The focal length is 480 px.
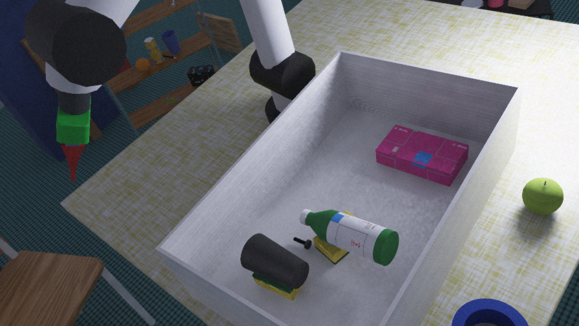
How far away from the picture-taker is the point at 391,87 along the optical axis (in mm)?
1079

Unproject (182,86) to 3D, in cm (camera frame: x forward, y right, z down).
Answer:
(274.1, -60.7, -43.1)

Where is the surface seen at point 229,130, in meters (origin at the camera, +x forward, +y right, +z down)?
(1.266, -0.157, -0.084)

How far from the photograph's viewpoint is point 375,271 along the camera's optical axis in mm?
885

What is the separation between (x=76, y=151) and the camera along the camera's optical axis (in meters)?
0.83

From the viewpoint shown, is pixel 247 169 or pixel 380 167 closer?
pixel 247 169

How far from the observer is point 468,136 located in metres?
1.04

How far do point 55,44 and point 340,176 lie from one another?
2.030 ft

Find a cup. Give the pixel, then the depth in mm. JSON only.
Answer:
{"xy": [273, 261], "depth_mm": 842}

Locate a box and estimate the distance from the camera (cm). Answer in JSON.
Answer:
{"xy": [422, 154], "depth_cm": 99.5}

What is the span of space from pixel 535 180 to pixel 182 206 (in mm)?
738

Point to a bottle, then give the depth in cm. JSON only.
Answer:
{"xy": [353, 235], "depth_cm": 83.4}

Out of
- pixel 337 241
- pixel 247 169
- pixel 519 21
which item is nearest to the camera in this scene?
pixel 337 241

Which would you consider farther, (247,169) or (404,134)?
(404,134)

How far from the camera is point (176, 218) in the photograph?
1097 millimetres

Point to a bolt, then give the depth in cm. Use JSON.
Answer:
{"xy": [305, 243], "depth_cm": 94.1}

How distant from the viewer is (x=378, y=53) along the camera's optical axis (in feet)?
4.42

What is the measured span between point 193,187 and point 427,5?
2.920ft

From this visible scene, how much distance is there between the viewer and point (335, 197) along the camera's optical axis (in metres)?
1.03

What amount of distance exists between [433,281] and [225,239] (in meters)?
0.41

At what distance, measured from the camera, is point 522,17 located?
1305 millimetres
